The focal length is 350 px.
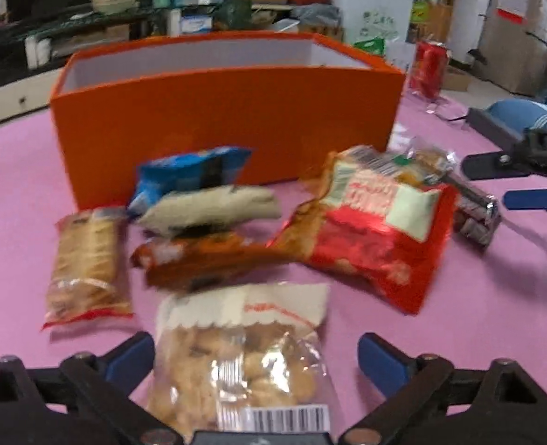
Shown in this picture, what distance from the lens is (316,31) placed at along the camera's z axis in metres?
1.647

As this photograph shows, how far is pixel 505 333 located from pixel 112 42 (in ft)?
5.428

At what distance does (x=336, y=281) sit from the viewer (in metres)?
0.219

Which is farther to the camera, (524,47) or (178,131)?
(524,47)

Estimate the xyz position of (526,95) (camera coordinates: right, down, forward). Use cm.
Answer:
(313.5, -165.6, 326.8)

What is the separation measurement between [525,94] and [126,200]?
4.690 meters

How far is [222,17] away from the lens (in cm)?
142.4

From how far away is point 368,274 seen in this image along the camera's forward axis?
8.06 inches

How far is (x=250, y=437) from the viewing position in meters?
0.057

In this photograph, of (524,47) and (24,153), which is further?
(524,47)

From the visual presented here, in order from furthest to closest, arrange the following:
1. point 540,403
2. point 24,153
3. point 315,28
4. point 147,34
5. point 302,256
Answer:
1. point 315,28
2. point 147,34
3. point 24,153
4. point 302,256
5. point 540,403

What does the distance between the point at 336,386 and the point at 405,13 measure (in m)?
2.364

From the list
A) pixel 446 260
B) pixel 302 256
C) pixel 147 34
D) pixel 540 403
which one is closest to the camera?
pixel 540 403

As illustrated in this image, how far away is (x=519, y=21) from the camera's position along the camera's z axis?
2658mm

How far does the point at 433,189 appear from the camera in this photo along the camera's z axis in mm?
204

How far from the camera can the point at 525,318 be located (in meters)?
0.207

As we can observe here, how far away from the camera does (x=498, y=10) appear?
279.9 cm

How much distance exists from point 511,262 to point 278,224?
0.211m

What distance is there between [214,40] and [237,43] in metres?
0.027

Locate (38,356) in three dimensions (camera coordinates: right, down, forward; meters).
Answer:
(-0.134, 0.073, 0.154)

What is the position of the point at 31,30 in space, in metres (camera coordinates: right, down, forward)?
(-1.065, -0.896, 1.102)

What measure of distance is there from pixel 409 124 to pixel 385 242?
33.0 centimetres

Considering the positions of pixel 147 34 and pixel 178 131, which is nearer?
pixel 178 131
